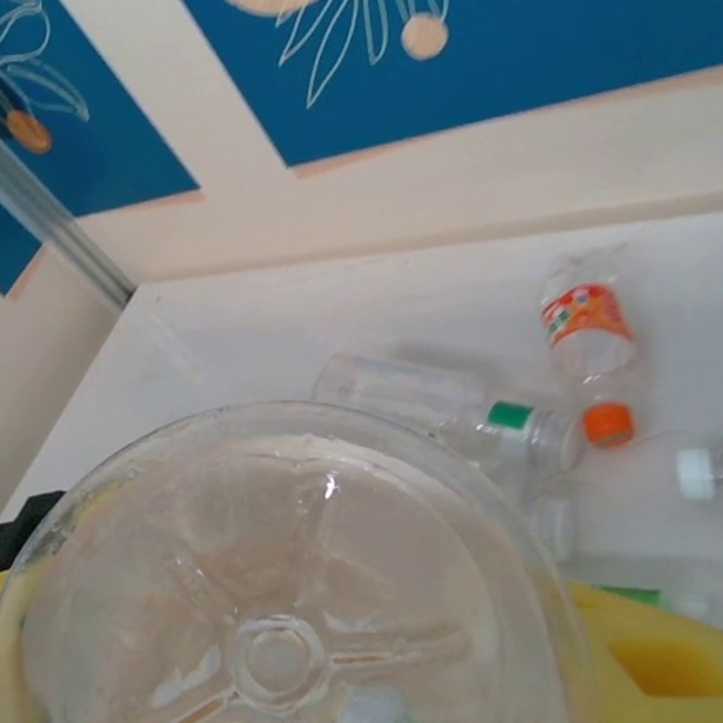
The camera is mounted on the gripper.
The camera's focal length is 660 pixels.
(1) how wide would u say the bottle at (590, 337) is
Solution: 5.6 centimetres
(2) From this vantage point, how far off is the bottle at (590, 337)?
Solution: 45.7 centimetres
